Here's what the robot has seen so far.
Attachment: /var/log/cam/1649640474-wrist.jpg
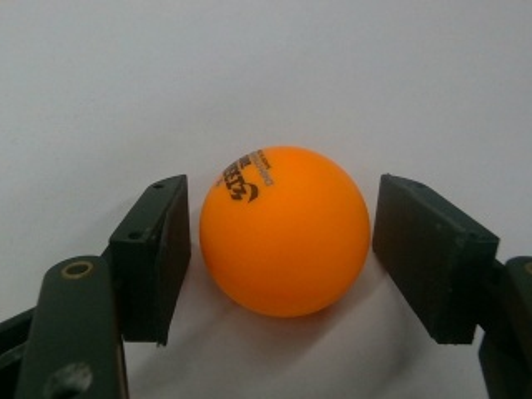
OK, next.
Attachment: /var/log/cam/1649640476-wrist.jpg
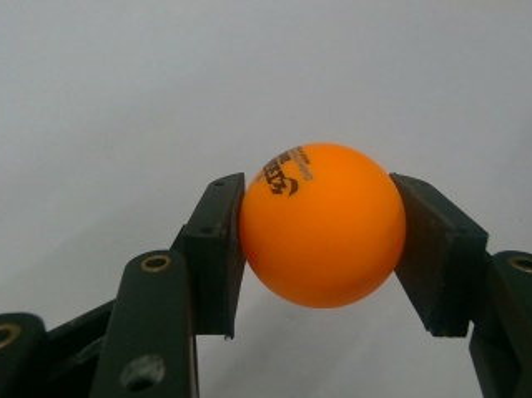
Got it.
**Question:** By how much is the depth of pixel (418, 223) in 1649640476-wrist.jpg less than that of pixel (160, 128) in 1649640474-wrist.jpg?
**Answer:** 4.2 centimetres

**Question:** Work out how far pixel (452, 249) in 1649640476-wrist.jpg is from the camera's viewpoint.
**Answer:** 7.2 centimetres

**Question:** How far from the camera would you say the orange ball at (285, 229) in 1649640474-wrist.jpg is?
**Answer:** 7.3 centimetres

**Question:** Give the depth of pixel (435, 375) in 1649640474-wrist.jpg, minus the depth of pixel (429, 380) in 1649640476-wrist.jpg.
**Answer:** -5.6 centimetres

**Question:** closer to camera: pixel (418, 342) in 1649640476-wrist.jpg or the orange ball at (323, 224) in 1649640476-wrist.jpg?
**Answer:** the orange ball at (323, 224) in 1649640476-wrist.jpg

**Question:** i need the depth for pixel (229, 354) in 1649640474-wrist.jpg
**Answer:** 9.3 centimetres

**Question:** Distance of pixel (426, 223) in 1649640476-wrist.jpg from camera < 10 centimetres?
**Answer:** yes

